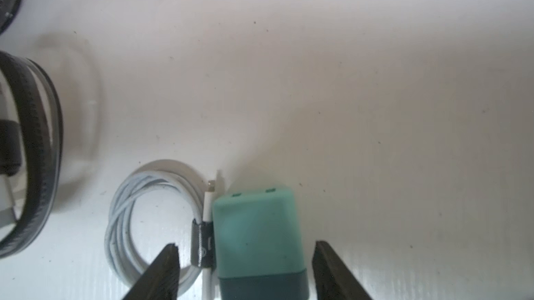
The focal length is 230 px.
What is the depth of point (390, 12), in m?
0.132
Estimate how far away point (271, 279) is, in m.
0.101
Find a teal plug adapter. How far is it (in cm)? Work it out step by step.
Pixel: (262, 270)
Endpoints: (216, 268), (303, 257)
Span in pixels = √((303 − 216)² + (268 − 257)²) = 88 px
Real span ≈ 3.9 cm
Distance from the camera = focal length × real span / span in pixels = 230 × 3.9 / 88 = 10.2 cm
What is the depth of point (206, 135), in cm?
14.0
